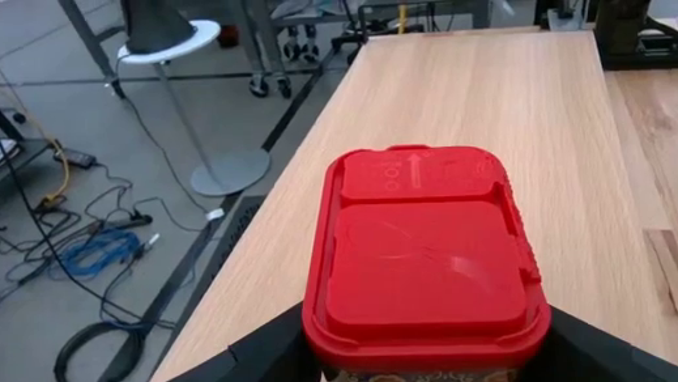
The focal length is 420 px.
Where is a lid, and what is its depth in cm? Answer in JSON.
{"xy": [423, 301], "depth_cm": 7.9}
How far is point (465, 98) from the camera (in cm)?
30.2
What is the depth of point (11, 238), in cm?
201.9
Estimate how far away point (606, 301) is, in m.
0.170
